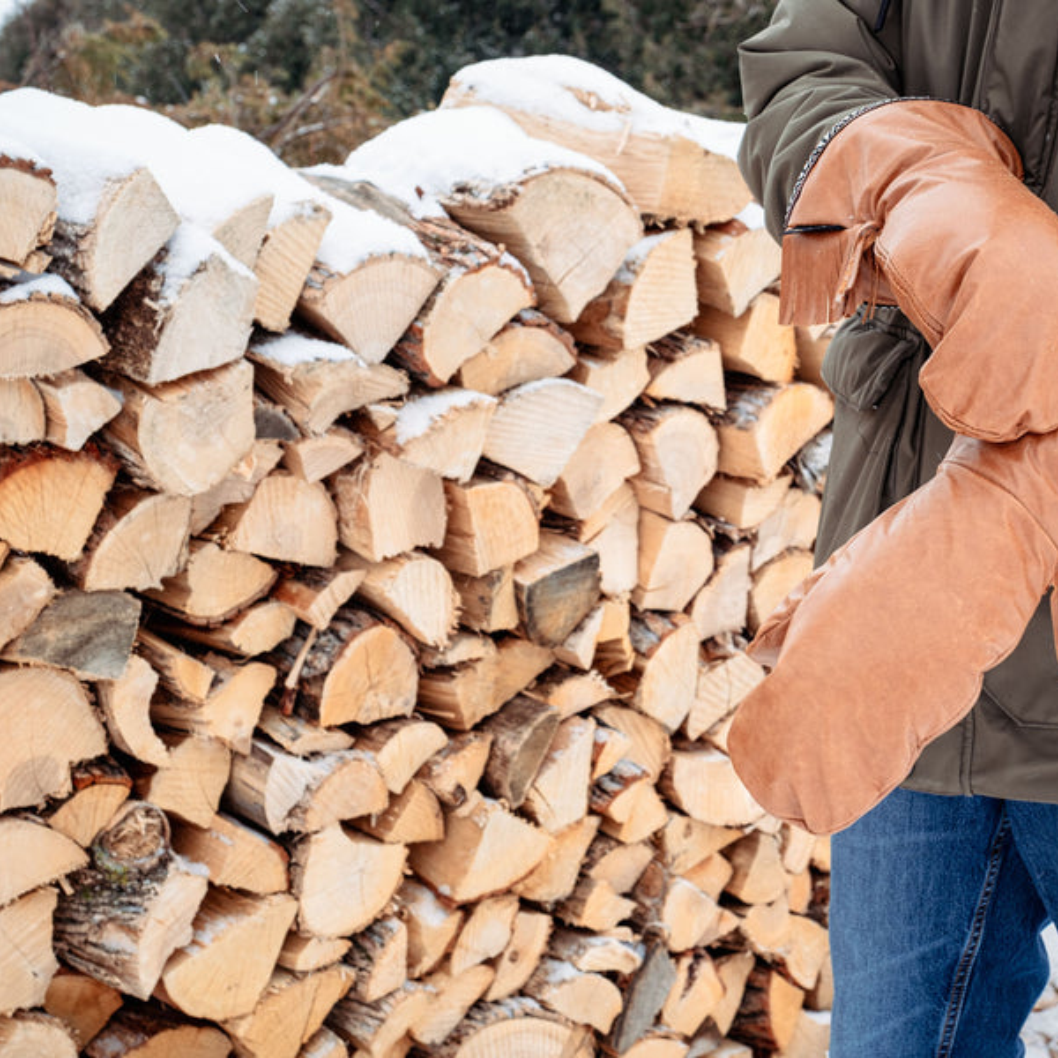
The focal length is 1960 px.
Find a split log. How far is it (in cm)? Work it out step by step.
Pixel: (618, 134)
Opposite edges: (466, 67), (748, 198)
Size in the image = √((748 - 466)² + (198 - 67)²) = 311 px
Physical size ≈ 32.5 cm
Distance from the camera = focal length · physical size / size in the image = 1960 · 32.5 / 311 = 204.8 cm
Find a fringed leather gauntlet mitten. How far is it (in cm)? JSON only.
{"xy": [967, 598], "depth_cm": 105.0}
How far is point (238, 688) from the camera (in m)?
1.78
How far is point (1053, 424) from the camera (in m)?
1.05
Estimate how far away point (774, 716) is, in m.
1.06
